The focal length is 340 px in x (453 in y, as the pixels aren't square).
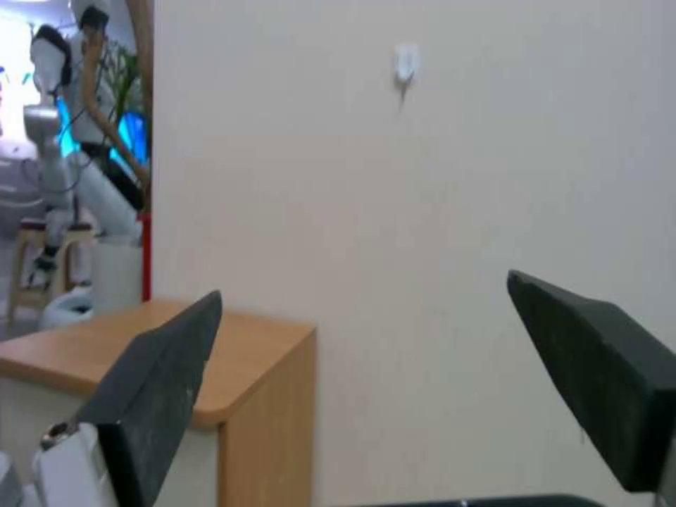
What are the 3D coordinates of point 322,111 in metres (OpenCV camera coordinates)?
(-0.035, -0.223, 0.696)

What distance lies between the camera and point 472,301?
653mm

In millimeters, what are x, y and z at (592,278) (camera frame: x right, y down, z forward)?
(443, 26, 599)

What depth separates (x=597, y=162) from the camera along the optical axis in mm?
582

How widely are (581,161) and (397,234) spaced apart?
328 mm

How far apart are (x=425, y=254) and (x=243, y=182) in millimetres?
404

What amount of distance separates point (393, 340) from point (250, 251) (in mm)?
342

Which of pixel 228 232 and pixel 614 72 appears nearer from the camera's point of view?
pixel 614 72

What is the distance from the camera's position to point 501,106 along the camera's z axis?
0.611 m

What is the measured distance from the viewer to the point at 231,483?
0.417m

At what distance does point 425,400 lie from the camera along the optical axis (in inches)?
27.25

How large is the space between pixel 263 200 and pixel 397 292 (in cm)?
32.2

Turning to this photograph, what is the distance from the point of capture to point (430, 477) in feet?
2.309

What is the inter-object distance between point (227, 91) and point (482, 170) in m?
0.542

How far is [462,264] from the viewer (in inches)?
25.67

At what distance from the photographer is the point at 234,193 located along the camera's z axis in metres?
0.762

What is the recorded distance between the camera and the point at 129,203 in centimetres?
173.6

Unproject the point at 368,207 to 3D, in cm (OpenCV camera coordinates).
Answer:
(5.9, -7.6, 68.9)

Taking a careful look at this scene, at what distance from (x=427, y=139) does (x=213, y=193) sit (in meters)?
0.473
